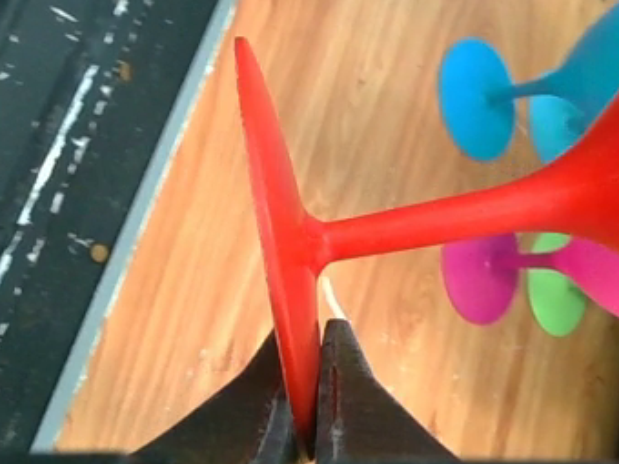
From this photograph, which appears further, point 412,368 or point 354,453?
point 412,368

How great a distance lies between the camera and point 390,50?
1.260 feet

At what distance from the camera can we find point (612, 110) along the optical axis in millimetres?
124

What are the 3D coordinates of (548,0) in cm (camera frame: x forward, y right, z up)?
(49.0, 16.8, 16.2)

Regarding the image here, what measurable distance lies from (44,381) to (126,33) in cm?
13.9

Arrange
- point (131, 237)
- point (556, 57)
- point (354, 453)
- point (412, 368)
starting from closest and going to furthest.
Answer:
point (354, 453)
point (131, 237)
point (412, 368)
point (556, 57)

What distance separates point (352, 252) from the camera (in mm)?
131

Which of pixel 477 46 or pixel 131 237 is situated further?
pixel 477 46

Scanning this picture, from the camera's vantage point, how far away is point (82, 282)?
276 mm

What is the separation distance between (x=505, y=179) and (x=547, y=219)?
13.02 inches

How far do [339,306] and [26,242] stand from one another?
0.15 meters

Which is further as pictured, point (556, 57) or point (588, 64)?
point (556, 57)

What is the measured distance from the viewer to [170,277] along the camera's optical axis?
0.969 feet

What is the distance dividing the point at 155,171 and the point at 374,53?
0.15 metres

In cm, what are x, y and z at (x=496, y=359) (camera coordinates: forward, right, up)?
(42.9, 11.5, -7.8)

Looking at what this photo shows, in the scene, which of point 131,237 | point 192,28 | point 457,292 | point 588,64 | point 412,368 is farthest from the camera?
point 457,292

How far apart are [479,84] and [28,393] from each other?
307mm

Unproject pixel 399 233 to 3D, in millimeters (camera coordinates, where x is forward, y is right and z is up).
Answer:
(128, 16, 0)

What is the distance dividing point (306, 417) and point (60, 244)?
20.2cm

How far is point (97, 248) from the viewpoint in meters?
0.28

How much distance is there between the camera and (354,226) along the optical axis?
0.427ft

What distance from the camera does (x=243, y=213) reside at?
31.9cm

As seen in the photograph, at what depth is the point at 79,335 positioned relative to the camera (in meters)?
0.27
